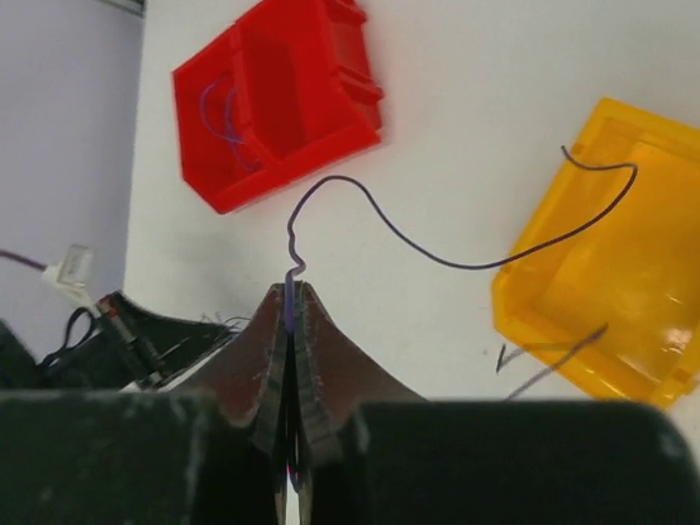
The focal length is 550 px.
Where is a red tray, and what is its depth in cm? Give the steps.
Position in the image: (275, 89)
Opposite edges: (239, 19), (309, 172)
Size in the image = sqrt((309 - 239)^2 + (172 - 19)^2) = 168 px
Physical size: about 18.1 cm
Depth = focal length * physical size / size in the image = 550 * 18.1 / 168 = 59.3 cm
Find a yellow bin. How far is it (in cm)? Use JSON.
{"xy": [656, 275], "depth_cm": 36.8}
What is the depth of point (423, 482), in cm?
2.9
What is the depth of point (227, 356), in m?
0.092
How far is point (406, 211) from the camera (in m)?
0.513
